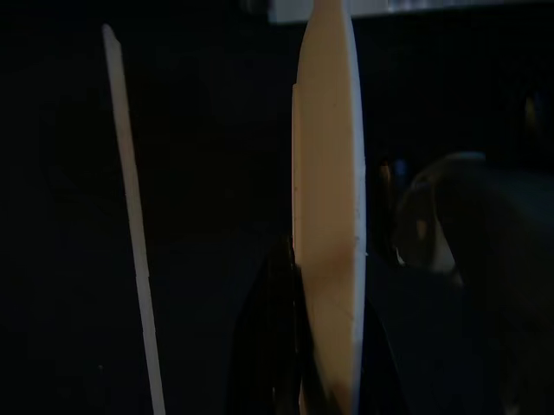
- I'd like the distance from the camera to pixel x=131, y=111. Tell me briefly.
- About 27.9in from the camera.
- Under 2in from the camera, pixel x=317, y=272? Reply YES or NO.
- NO
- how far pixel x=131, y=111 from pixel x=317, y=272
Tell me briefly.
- Close to 29.1in.
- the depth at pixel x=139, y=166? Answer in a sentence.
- It's roughly 28.7in from the lens.
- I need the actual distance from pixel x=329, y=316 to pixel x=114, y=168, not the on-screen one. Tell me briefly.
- 30.4in
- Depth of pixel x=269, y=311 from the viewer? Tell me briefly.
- Roughly 2.9in from the viewpoint.
